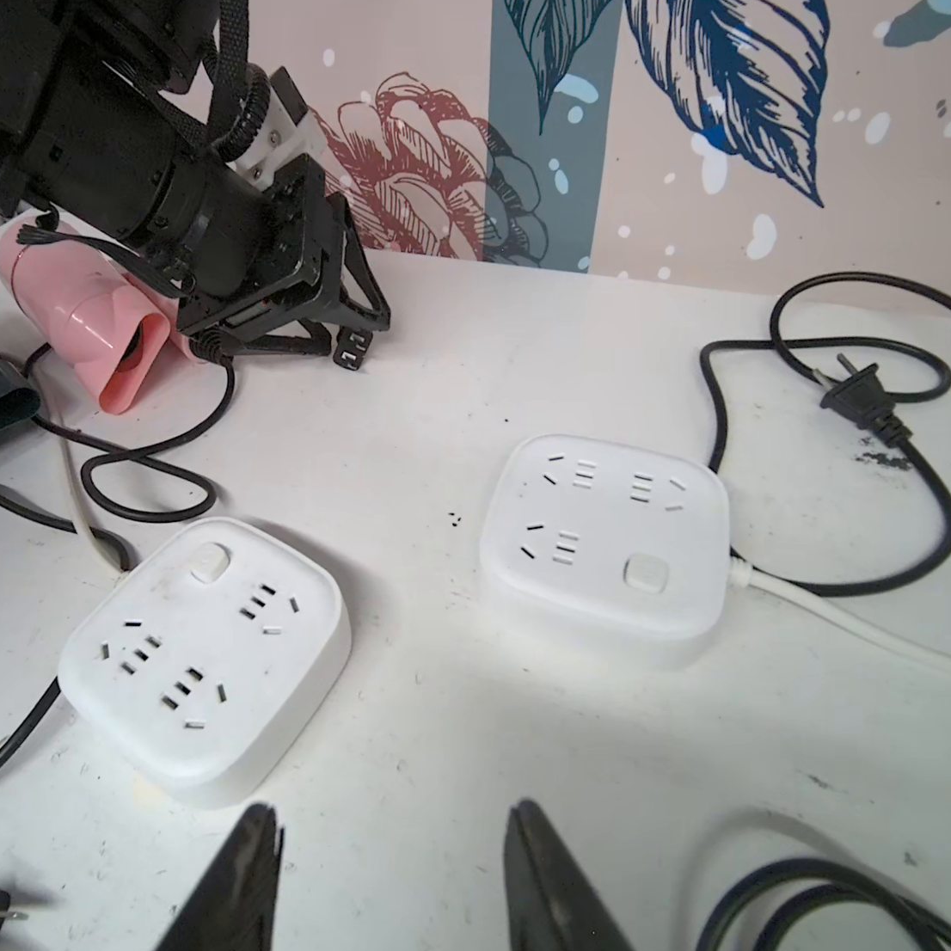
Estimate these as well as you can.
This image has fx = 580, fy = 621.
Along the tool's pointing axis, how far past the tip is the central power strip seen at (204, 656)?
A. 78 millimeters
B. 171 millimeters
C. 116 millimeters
C
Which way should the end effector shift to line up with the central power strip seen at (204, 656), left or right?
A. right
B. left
B
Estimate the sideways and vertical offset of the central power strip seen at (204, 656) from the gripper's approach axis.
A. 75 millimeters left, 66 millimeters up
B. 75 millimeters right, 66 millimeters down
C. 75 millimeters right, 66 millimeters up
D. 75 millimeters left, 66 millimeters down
D
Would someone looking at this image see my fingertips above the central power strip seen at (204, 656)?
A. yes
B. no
B
